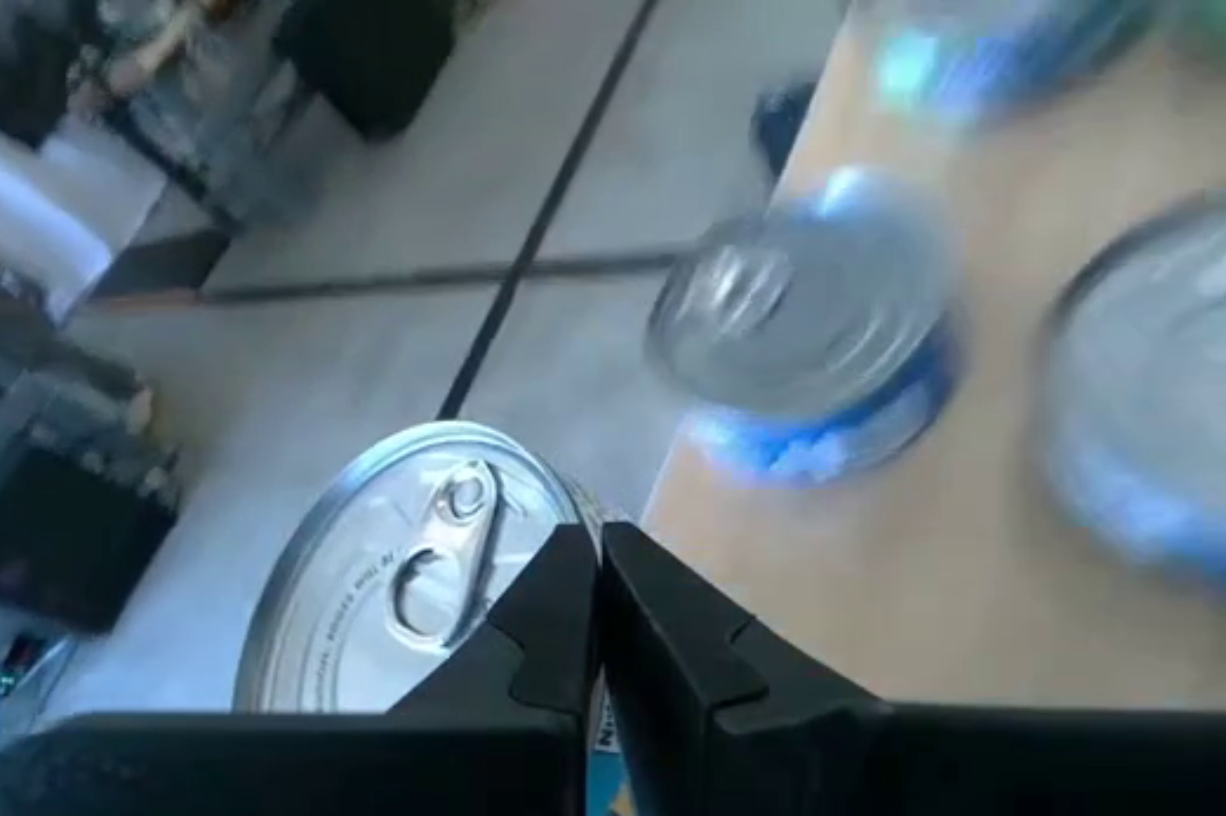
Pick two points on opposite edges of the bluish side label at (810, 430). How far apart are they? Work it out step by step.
Actual span ≈ 6.6 cm
Edge pixels: (725, 463), (956, 374)
Apparent span = sqrt((956 - 725)^2 + (463 - 374)^2) = 248 px
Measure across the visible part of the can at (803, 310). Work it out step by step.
Actual span ≈ 8.4 cm
Edge pixels: (751, 218), (886, 457)
Apparent span = sqrt((886 - 751)^2 + (457 - 218)^2) = 274 px
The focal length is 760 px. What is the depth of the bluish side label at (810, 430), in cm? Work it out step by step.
Depth = focal length * actual span / apparent span = 760 * 6.6 / 248 = 20.2 cm
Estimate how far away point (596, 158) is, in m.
2.29
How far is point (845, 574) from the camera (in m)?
0.21
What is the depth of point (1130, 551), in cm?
17.3
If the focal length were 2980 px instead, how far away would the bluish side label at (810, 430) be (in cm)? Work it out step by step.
Depth = focal length * actual span / apparent span = 2980 * 6.6 / 248 = 79.3 cm
